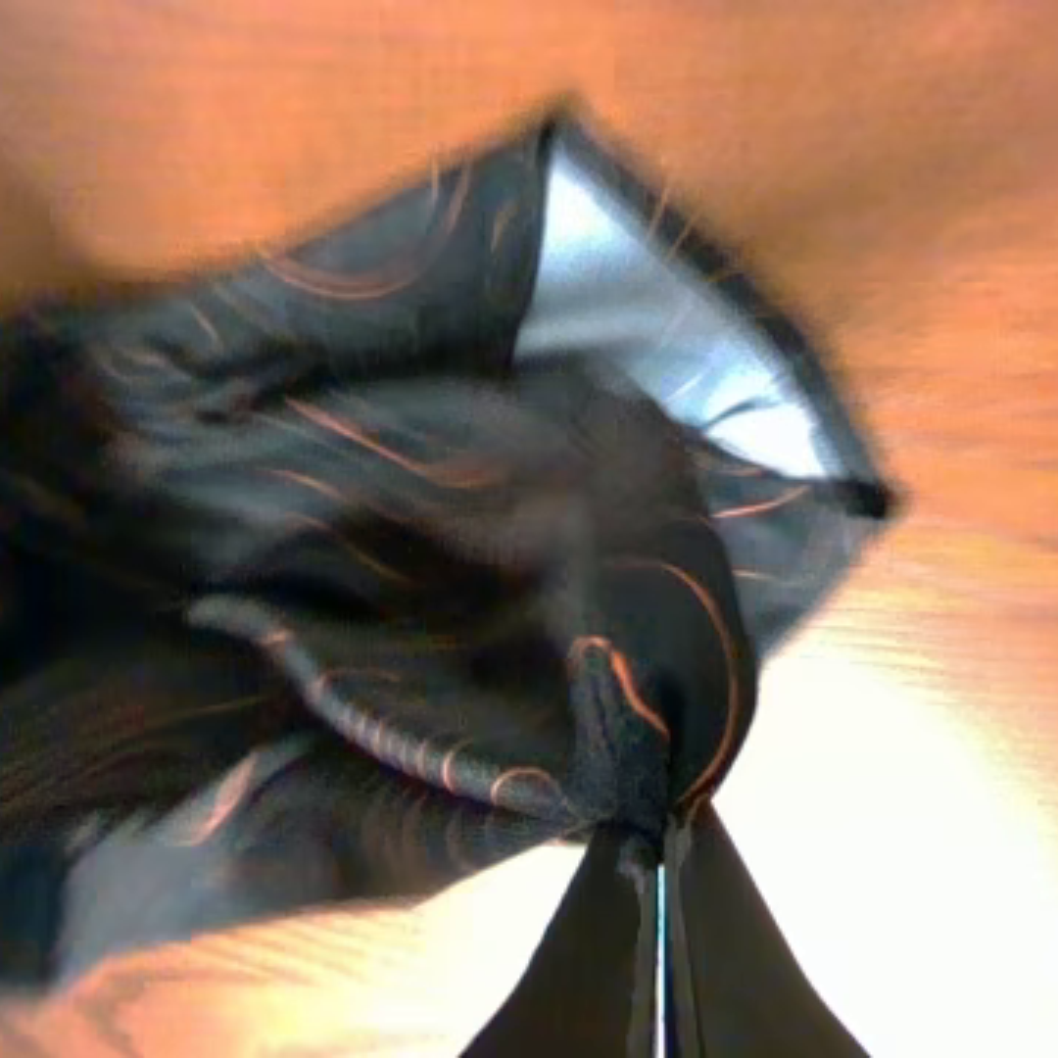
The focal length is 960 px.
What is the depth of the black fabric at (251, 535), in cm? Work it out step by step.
True size ≈ 25.3 cm
Endpoints: (194, 284), (334, 901)
Size in pixels = √((334 − 194)² + (901 − 284)²) = 633 px
Distance from the camera = focal length × true size / size in pixels = 960 × 25.3 / 633 = 38.4 cm
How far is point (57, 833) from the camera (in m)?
0.379
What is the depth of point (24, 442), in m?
0.405
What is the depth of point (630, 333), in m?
0.342
